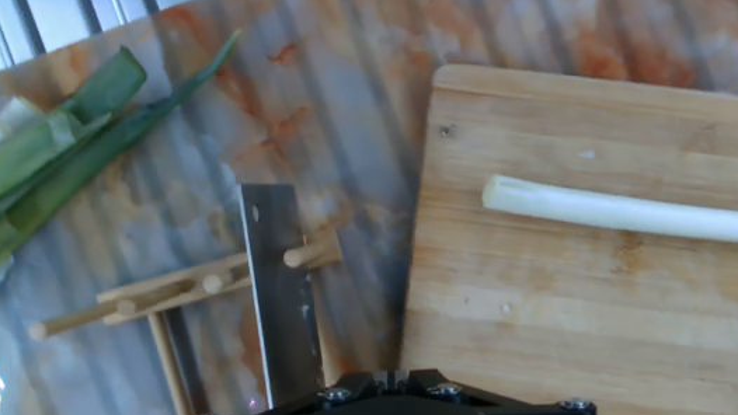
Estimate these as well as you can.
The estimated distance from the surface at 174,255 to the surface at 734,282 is 361 mm.
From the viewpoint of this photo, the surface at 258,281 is 329 mm away.
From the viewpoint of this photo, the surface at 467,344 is 401 mm away.
